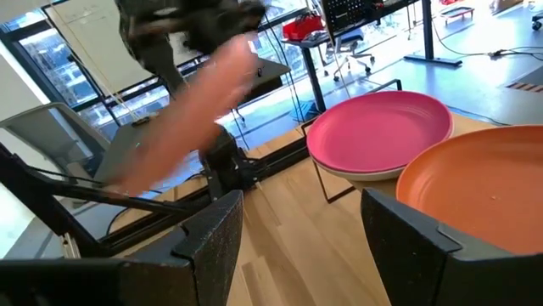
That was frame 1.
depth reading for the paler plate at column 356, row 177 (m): 0.34
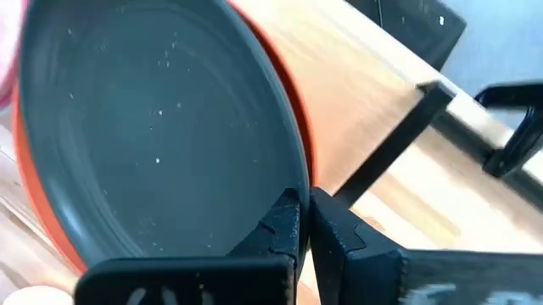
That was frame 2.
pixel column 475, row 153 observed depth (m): 0.28
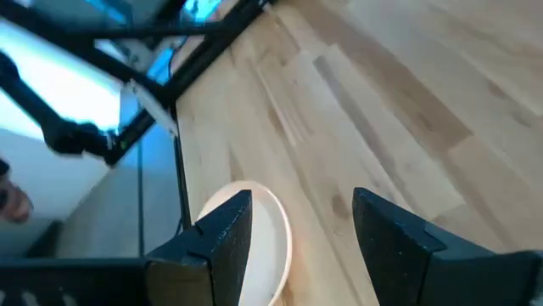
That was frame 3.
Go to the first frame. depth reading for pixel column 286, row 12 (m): 3.39
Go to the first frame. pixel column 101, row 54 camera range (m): 2.98
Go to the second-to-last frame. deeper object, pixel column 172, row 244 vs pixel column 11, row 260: pixel column 11, row 260
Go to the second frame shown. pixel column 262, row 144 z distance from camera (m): 0.12
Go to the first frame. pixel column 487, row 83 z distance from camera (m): 2.38
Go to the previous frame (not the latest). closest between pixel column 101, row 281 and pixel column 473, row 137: pixel column 101, row 281
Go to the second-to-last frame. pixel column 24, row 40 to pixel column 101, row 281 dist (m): 0.19
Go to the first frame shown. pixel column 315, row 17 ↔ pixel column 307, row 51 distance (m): 0.34
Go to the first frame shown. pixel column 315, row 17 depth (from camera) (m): 2.65
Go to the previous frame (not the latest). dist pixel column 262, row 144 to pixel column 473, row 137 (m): 0.25
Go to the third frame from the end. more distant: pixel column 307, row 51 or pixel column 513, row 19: pixel column 513, row 19
